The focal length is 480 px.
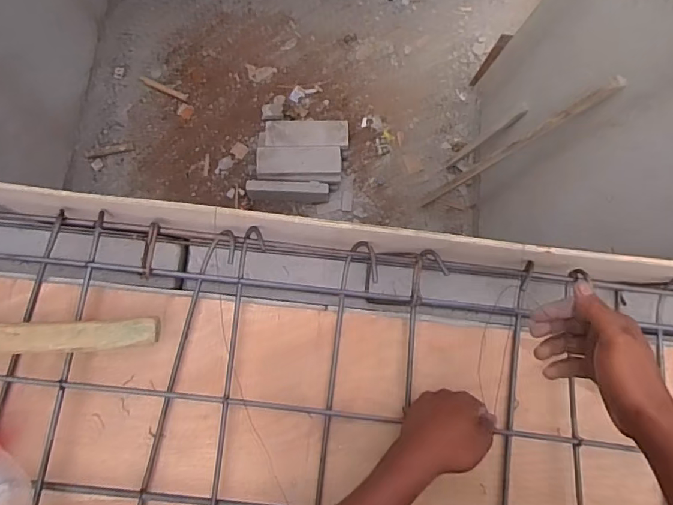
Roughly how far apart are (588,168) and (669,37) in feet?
2.051

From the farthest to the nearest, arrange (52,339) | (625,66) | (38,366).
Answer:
1. (625,66)
2. (38,366)
3. (52,339)

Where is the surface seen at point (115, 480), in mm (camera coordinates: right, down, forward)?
(-270, 275, 586)

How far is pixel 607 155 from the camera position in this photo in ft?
7.239

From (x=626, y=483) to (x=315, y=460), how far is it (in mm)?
380

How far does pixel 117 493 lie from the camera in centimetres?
57.8

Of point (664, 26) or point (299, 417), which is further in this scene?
point (664, 26)

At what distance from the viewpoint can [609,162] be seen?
219.0 centimetres

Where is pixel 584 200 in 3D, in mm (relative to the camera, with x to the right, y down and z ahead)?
(1180, -258, 2346)

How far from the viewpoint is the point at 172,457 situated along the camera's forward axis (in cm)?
59.5

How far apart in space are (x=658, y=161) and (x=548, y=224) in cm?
73.2

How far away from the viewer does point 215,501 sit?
56.7 centimetres

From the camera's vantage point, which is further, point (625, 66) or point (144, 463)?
point (625, 66)

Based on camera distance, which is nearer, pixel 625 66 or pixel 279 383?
pixel 279 383

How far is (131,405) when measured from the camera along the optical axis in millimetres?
600

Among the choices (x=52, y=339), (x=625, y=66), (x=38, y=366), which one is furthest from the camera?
(x=625, y=66)

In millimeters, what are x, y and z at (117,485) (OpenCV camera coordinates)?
(-266, 278, 581)

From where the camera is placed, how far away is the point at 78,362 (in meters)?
0.590

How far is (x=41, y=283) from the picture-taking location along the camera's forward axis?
0.614 metres

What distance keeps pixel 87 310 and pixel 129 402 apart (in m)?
0.127

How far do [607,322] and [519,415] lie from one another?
24.5 centimetres

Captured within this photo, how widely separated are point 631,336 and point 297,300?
375 millimetres

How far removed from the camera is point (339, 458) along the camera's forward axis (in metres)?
0.599
